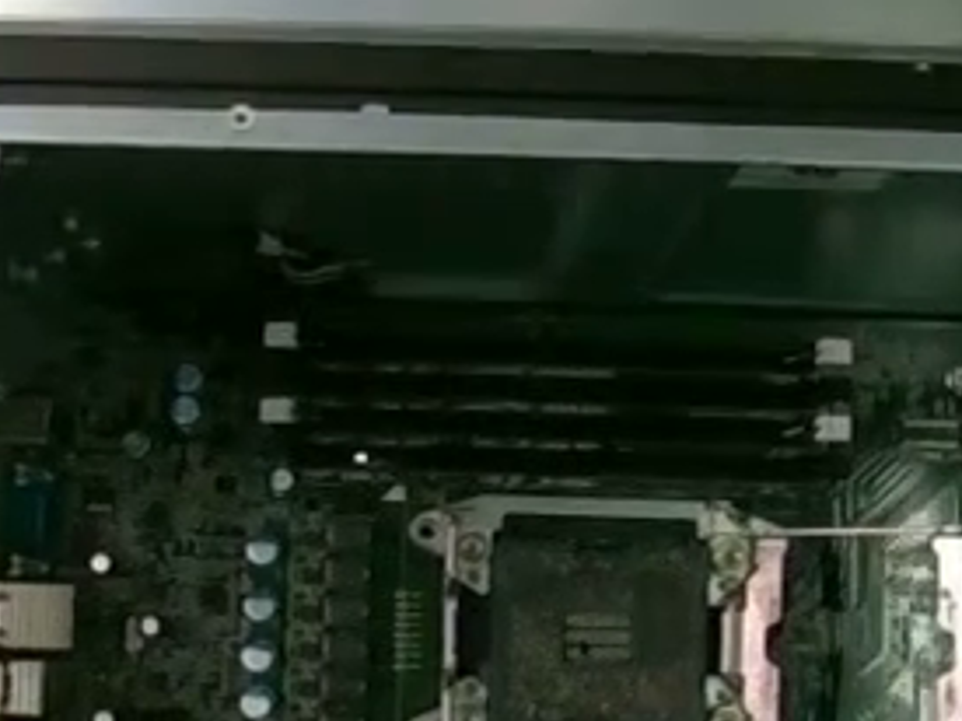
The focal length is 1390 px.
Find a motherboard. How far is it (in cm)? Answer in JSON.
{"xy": [722, 596], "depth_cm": 37.6}
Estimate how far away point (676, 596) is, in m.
0.377
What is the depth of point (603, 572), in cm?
37.8
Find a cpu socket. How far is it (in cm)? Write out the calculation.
Pixel: (606, 631)
Opposite edges: (446, 633), (774, 643)
Apparent span = √((774 − 446)² + (643 − 633)²) = 328 px
Actual span ≈ 8.8 cm
Distance from the camera = focal length × actual span / apparent span = 1390 × 8.8 / 328 = 37.3 cm
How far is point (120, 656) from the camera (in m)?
0.379
